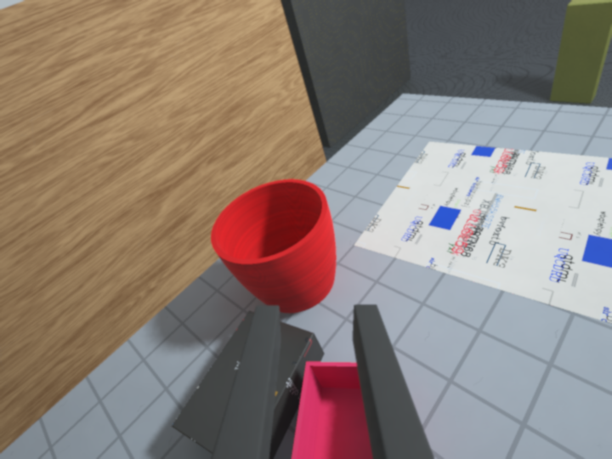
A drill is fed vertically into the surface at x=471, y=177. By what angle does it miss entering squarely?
0 degrees.
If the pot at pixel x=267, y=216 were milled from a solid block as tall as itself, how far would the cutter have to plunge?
9.1 cm.
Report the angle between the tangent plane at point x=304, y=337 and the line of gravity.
89 degrees.
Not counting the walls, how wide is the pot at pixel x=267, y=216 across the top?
10.0 cm.
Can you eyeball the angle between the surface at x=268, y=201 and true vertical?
3 degrees.
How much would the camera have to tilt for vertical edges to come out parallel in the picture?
41 degrees.
